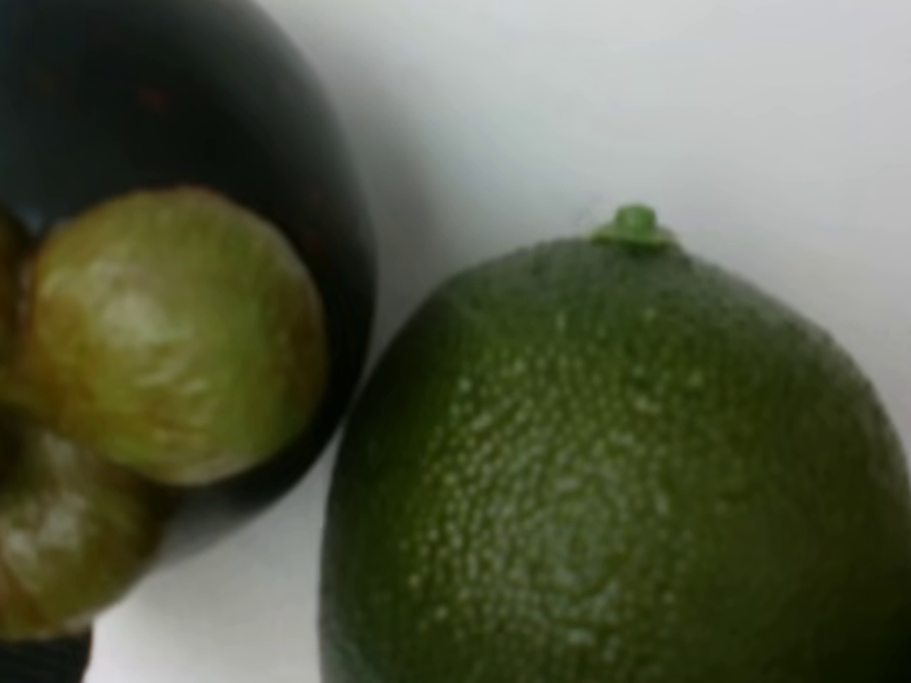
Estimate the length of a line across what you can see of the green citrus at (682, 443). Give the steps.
Real size ≈ 5.2 cm
Endpoints: (340, 443), (898, 443)
Apparent size = 898 − 340 = 558 px
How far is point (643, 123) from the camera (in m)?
0.125
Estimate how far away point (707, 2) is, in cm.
12.1
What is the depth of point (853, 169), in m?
0.129
